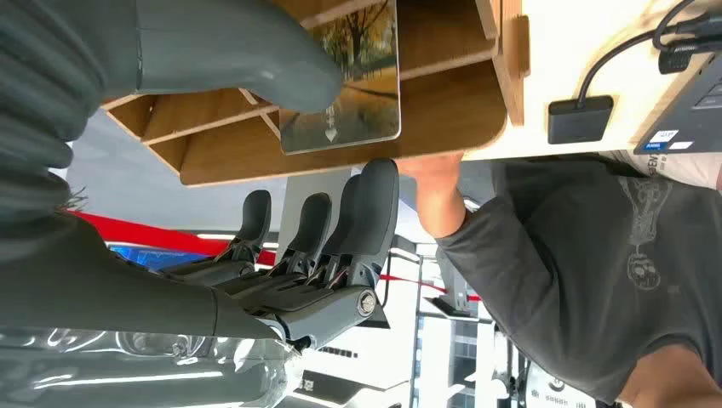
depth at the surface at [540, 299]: 481 mm.
